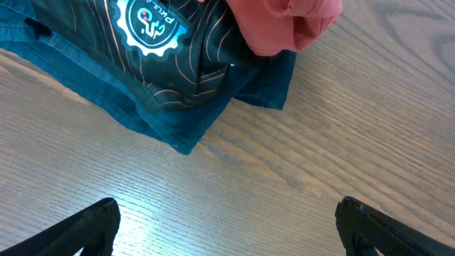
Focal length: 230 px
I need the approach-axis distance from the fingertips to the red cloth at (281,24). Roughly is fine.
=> 10cm more.
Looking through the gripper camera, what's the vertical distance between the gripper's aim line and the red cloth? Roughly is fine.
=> The red cloth is 7cm up.
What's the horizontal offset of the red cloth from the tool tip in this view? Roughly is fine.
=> 4cm to the right, approximately.
